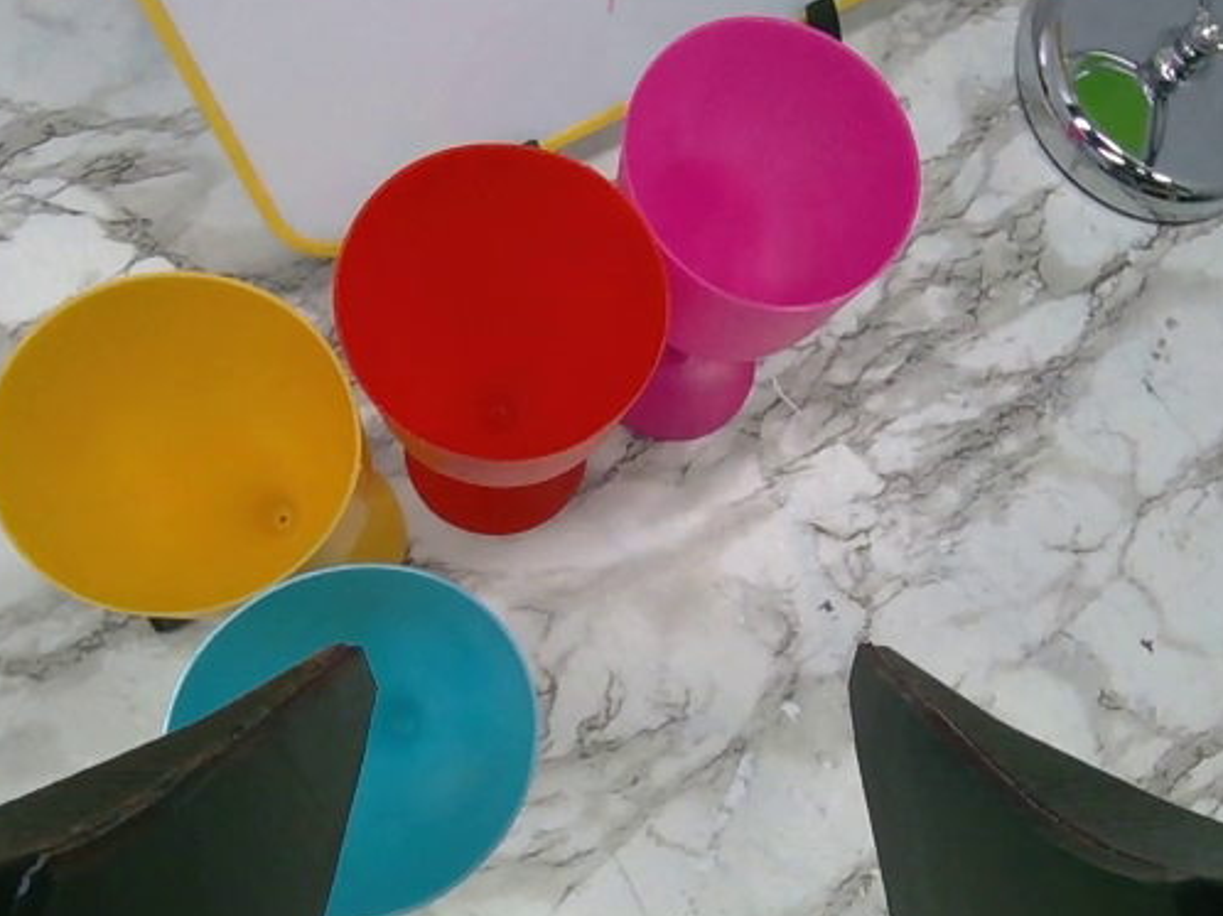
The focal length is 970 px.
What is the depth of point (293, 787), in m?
0.12
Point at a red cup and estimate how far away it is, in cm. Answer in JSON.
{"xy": [502, 281], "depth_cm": 29.0}
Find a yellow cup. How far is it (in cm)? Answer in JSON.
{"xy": [180, 460], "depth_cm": 28.5}
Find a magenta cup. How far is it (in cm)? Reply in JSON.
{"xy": [769, 165], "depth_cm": 31.6}
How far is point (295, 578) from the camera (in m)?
0.23
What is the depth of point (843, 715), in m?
0.41
